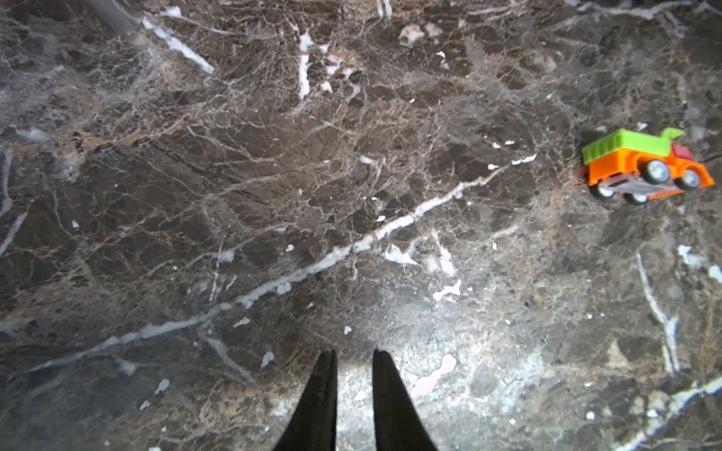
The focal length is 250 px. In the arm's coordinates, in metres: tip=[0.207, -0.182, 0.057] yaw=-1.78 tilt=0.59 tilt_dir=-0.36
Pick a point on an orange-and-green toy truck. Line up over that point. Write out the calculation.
Orange-and-green toy truck: at (640, 165)
Where the gripper would land: (346, 325)
Offset right in the image ~ 0.158 m
Offset up in the image ~ 0.081 m
Image right, in the arm's axes = (cos(yaw), sin(yaw)) = (cos(-1.78), sin(-1.78)) = (-0.208, -0.978)
Image up, in the arm's axes = (-sin(yaw), cos(yaw)) = (0.978, -0.208)
Move = offset right * image right + offset up * image up = 0.158 * (-0.208, -0.978) + 0.081 * (0.978, -0.208) = (0.046, -0.171) m
New position = tip + move = (0.207, -0.182) + (0.046, -0.171) = (0.253, -0.353) m
Distance to move = sqrt(0.046**2 + (-0.171)**2) = 0.177 m
Already lined up (within 0.02 m)? 0.177 >= 0.02, so no
